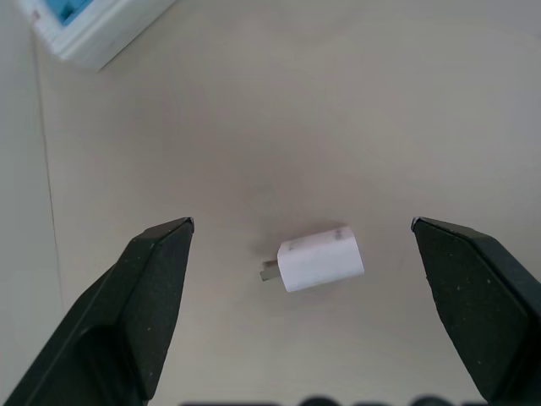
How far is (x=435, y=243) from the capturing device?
0.295 feet

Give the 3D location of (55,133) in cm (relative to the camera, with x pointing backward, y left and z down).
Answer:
(-25.0, 16.3, -5.4)

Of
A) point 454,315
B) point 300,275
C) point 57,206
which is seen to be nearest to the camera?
point 454,315

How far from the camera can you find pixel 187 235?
0.10 metres

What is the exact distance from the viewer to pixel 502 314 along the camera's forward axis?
0.208ft

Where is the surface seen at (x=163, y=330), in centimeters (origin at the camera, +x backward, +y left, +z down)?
(-7.7, 2.5, 2.9)

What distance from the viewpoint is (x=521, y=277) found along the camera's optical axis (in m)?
0.06

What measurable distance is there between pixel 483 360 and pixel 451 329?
1.2 cm

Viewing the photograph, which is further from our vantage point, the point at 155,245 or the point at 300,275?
the point at 300,275

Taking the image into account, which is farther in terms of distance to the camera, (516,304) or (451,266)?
(451,266)

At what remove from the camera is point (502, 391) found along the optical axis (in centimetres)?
6.6

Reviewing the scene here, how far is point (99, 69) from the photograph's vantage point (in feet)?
0.75

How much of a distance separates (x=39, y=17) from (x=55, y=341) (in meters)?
0.22

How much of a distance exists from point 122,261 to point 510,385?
8.1 centimetres

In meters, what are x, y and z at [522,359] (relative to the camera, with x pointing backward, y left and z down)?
(-0.061, -0.047, 0.029)

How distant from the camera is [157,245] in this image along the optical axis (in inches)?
2.93

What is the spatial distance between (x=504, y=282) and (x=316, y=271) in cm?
10.8

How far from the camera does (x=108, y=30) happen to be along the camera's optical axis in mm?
202

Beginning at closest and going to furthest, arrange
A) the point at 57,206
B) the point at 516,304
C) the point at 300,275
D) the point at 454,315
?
the point at 516,304 < the point at 454,315 < the point at 300,275 < the point at 57,206

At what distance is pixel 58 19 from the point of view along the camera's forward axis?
19.4cm

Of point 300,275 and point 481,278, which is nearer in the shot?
point 481,278

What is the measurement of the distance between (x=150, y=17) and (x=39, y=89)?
0.351 ft
